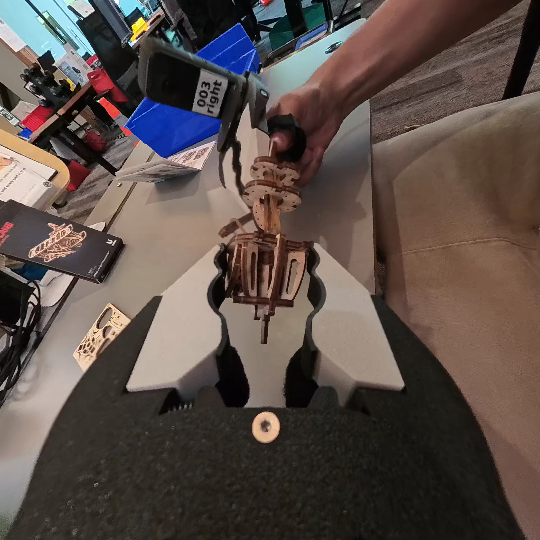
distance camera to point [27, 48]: 388 cm.
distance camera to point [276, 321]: 23 cm.
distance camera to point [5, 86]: 461 cm.
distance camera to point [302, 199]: 29 cm.
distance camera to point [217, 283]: 10 cm.
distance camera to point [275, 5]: 292 cm.
